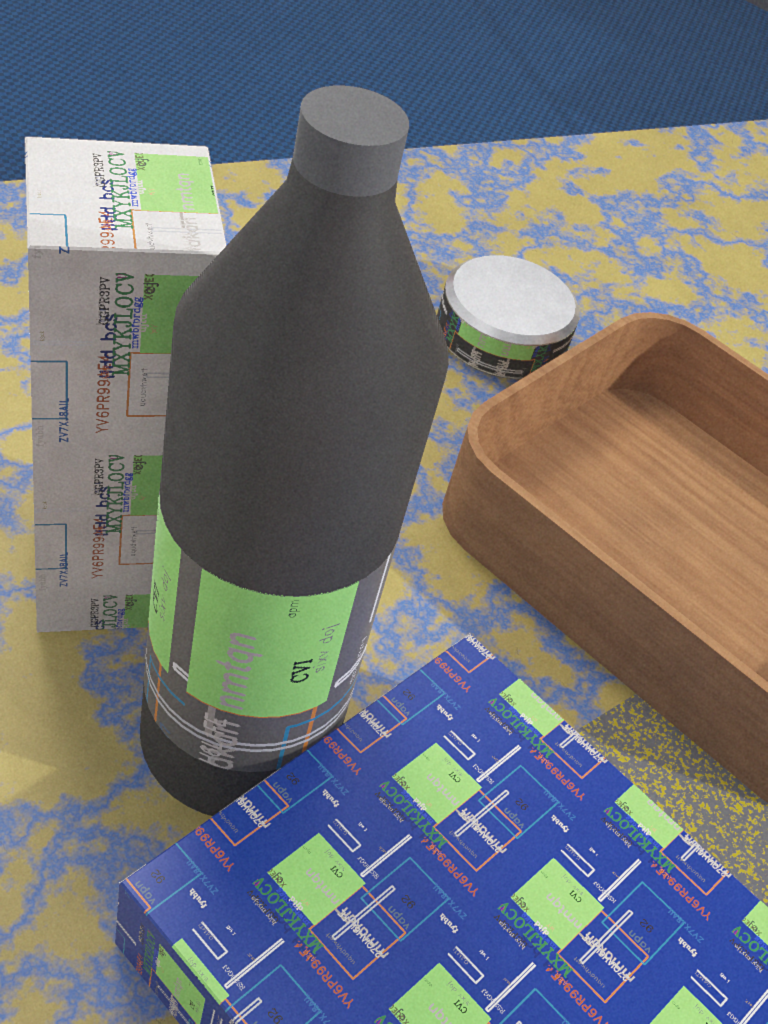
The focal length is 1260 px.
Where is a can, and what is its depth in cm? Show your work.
Pixel: (506, 315)
Endpoints: (442, 295), (571, 338)
Span in the image = sqrt((571 - 442)^2 + (338 - 295)^2) = 136 px
Actual span ≈ 8.2 cm
Distance = focal length * actual span / span in the image = 1260 * 8.2 / 136 = 76.0 cm
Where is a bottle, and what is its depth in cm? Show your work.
Pixel: (287, 459)
Endpoints: (164, 441), (420, 462)
Span in the image = sqrt((420 - 164)^2 + (462 - 441)^2) = 257 px
Actual span ≈ 8.4 cm
Distance = focal length * actual span / span in the image = 1260 * 8.4 / 257 = 41.2 cm
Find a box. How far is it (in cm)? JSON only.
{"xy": [106, 360], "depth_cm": 46.9}
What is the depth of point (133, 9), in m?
2.348
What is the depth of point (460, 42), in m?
2.504
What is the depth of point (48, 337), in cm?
45.5
